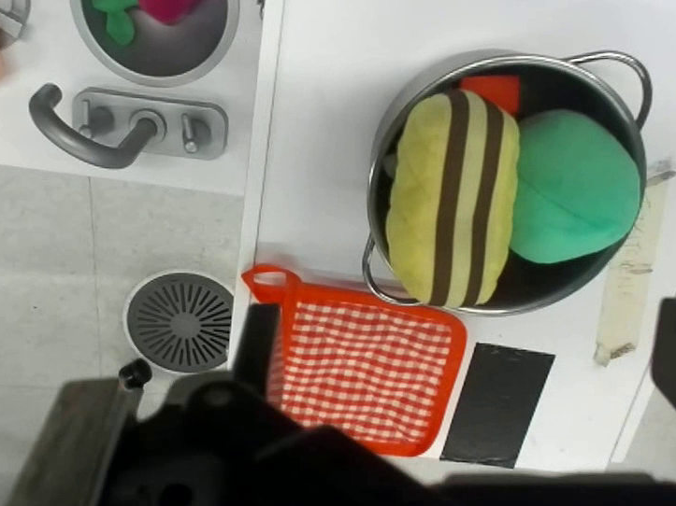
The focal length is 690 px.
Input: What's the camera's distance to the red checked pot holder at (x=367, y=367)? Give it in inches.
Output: roughly 15.5 in
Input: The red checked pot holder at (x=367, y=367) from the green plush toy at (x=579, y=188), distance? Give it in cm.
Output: roughly 16.7 cm
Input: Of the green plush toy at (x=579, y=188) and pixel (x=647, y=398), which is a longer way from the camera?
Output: pixel (x=647, y=398)
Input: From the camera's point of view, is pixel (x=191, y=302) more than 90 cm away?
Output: yes
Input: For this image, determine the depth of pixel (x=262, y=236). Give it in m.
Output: roughly 0.365 m
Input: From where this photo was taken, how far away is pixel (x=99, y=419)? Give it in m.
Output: roughly 0.105 m
